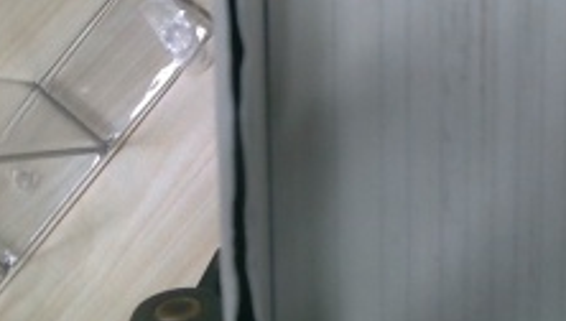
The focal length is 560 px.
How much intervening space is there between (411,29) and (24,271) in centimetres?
27.9

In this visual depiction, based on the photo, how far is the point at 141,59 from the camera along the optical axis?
275 mm

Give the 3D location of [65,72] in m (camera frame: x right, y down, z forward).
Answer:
(-0.101, -0.041, 0.279)

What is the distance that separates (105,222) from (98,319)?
0.161 ft

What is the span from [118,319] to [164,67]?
12.6 centimetres

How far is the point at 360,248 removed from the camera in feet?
0.191

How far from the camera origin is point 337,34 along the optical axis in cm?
5.7

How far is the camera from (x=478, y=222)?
0.056m

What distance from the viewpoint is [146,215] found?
281 mm

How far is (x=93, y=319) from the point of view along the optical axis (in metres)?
0.286

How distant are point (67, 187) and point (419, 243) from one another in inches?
10.01

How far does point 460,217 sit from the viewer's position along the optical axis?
2.20 inches

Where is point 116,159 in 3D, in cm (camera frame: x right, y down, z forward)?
(-7.9, 0.0, 28.0)

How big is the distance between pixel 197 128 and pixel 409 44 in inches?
8.90

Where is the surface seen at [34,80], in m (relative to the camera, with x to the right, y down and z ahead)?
(-0.115, -0.038, 0.281)

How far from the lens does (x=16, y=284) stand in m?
0.289

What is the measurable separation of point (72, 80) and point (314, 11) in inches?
9.65

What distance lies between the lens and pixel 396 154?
5.7 cm
